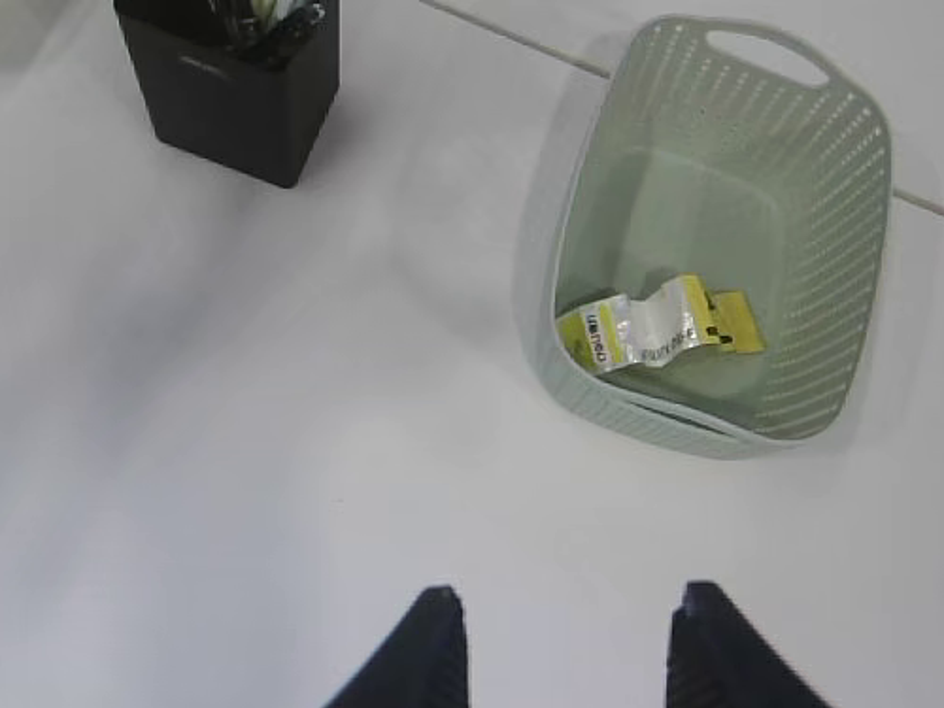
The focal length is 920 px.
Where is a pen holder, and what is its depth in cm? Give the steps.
Location: (253, 118)
Opposite edges: (144, 93), (335, 93)
Size in pixels = 335 - 144 = 191 px
Actual size ~ 9.4 cm
Distance = focal length * actual size / size in pixels = 920 * 9.4 / 191 = 45.3 cm
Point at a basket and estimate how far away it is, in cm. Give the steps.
Location: (727, 170)
Opposite edges: (569, 200), (879, 277)
Size in pixels = sqrt((879 - 569)**2 + (277 - 200)**2) = 319 px
Actual size ~ 17.2 cm
Distance = focal length * actual size / size in pixels = 920 * 17.2 / 319 = 49.6 cm
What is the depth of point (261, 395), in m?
0.462
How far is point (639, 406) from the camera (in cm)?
43.0
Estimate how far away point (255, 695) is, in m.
0.425
